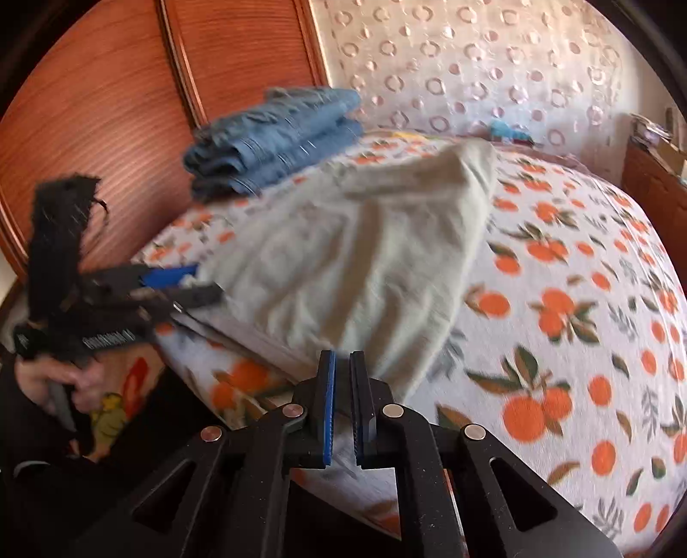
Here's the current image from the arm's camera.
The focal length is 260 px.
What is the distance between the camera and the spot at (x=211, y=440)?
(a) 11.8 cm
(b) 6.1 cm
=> b
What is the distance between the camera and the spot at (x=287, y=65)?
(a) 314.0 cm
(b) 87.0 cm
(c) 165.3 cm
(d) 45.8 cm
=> b
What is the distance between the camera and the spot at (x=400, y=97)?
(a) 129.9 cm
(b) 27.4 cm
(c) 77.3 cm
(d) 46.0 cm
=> a
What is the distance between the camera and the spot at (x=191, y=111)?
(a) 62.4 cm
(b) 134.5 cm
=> a
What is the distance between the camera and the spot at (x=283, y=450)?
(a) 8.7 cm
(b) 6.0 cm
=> b
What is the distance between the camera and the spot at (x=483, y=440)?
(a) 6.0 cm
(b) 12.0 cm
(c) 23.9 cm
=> a
